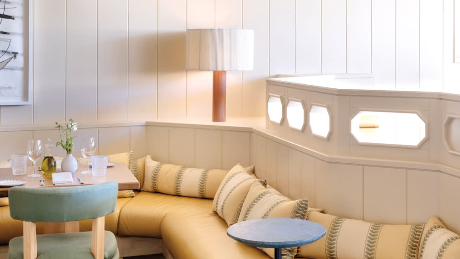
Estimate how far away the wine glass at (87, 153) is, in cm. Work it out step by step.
Edge pixels: (94, 138), (86, 173)
Physical span ~ 22.9 cm
Span in the image = sqrt((94 - 86)**2 + (173 - 138)**2) = 36 px
Focal length ~ 630 px
Depth = focal length * physical span / span in the image = 630 * 22.9 / 36 = 400.8 cm
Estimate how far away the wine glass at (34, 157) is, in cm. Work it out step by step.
Edge pixels: (34, 140), (34, 177)
Physical span ~ 22.3 cm
Span in the image = 177 - 140 = 37 px
Depth = focal length * physical span / span in the image = 630 * 22.3 / 37 = 379.7 cm
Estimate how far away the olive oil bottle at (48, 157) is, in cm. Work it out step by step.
Edge pixels: (49, 139), (46, 177)
Physical span ~ 22.5 cm
Span in the image = sqrt((49 - 46)**2 + (177 - 139)**2) = 38 px
Depth = focal length * physical span / span in the image = 630 * 22.5 / 38 = 373.0 cm
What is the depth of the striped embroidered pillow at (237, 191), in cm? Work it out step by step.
Edge pixels: (252, 166), (224, 221)
Physical span ~ 38.2 cm
Span in the image = sqrt((252 - 224)**2 + (221 - 166)**2) = 62 px
Depth = focal length * physical span / span in the image = 630 * 38.2 / 62 = 388.2 cm
